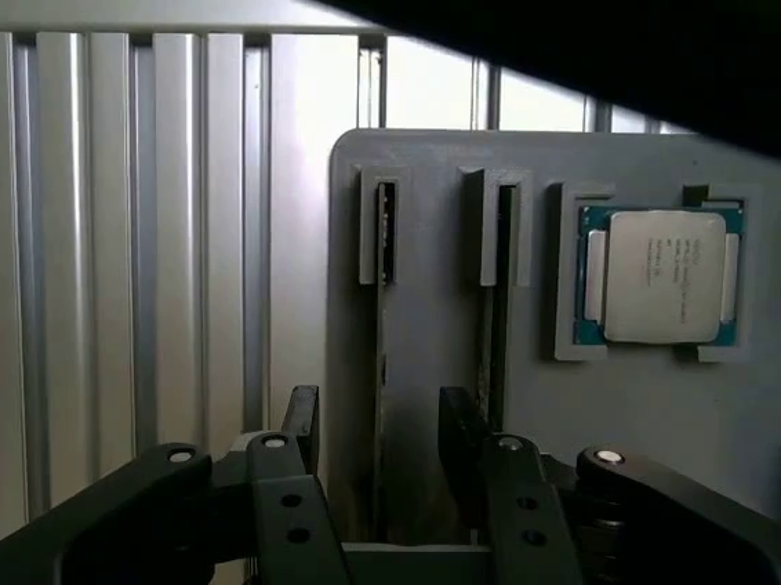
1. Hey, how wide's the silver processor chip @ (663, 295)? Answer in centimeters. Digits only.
3.8
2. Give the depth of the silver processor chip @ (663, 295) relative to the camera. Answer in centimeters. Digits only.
17.2
